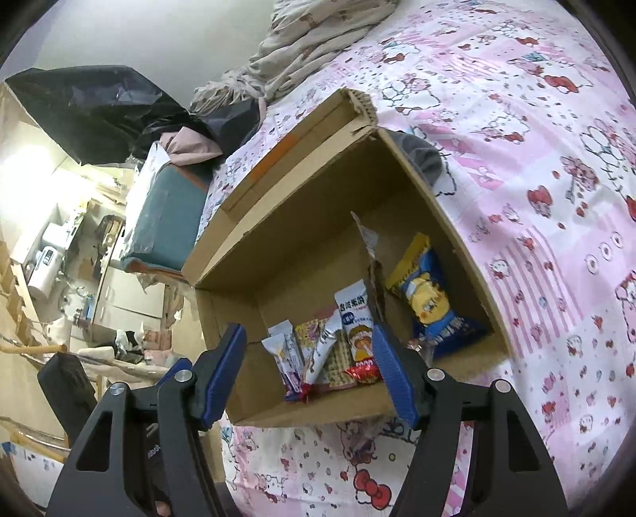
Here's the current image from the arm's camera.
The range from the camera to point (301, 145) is 0.340 m.
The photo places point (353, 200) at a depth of 0.239 m.
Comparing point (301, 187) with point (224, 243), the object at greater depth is point (224, 243).
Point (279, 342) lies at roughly 0.298 m from the camera.
